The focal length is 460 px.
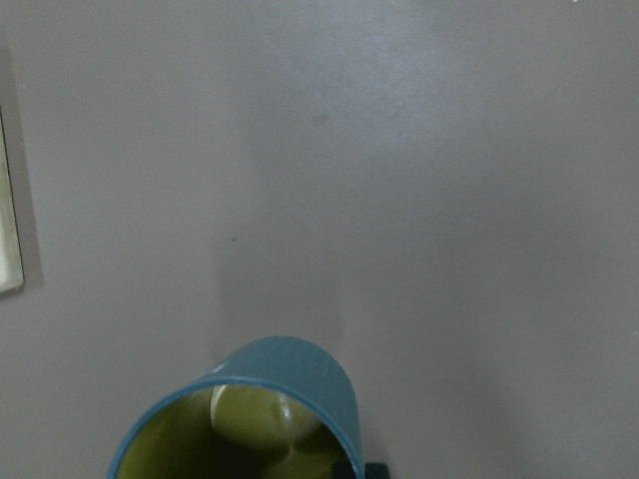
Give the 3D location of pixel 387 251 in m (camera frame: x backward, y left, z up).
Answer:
(-0.324, -0.047, -0.010)

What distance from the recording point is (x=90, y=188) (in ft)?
1.281

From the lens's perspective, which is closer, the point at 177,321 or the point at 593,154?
the point at 593,154

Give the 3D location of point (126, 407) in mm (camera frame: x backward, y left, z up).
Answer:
(-359, 151, -132)

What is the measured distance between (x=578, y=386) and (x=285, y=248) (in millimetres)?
212

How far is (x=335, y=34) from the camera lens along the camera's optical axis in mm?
354

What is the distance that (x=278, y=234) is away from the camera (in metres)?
0.346

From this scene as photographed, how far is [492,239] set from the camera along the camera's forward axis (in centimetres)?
30.7

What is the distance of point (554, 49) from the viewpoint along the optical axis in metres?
0.312

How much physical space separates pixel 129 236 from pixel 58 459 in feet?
0.614

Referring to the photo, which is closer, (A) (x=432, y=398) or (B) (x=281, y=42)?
(A) (x=432, y=398)

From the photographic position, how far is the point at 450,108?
32.5cm

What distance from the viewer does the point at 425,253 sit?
12.47 inches

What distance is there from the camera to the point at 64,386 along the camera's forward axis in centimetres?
37.4

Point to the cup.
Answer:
[291,383]

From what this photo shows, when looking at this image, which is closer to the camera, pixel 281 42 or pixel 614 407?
pixel 614 407

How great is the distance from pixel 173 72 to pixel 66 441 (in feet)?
1.026

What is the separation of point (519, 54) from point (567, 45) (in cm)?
3.1
